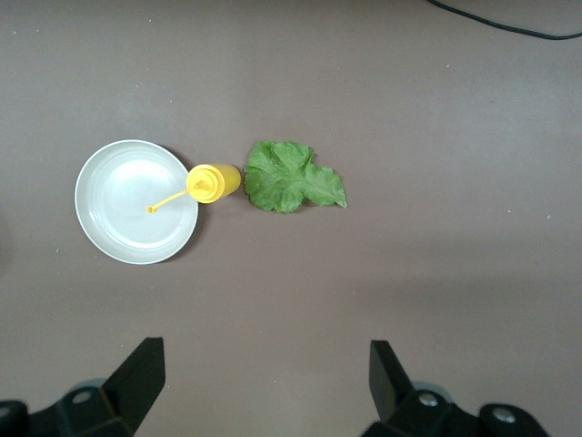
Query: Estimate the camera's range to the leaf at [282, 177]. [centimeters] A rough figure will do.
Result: 56 cm
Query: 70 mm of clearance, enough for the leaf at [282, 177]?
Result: no
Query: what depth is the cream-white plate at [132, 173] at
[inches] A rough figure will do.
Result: 22 in
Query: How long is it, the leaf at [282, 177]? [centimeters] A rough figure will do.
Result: 15 cm
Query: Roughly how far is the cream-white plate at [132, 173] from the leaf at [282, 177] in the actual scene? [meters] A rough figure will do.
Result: 0.24 m
